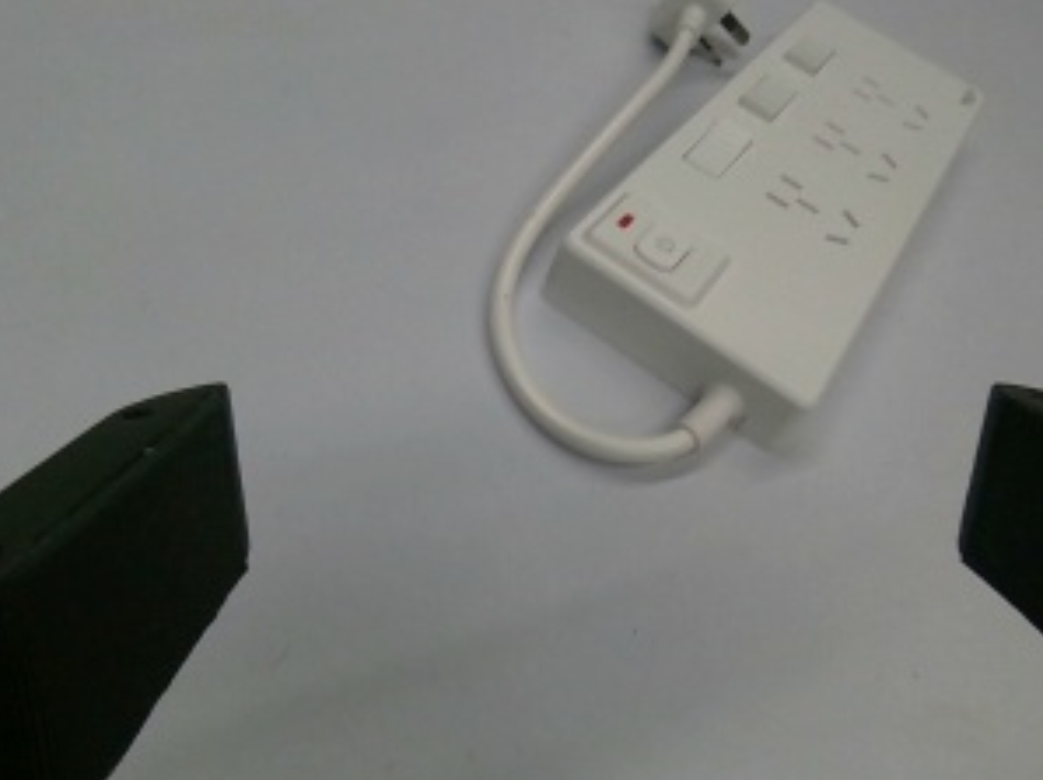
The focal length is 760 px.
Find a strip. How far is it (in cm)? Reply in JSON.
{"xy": [771, 215], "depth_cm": 24.5}
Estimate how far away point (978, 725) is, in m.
0.195
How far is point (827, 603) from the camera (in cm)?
20.3
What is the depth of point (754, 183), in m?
0.251
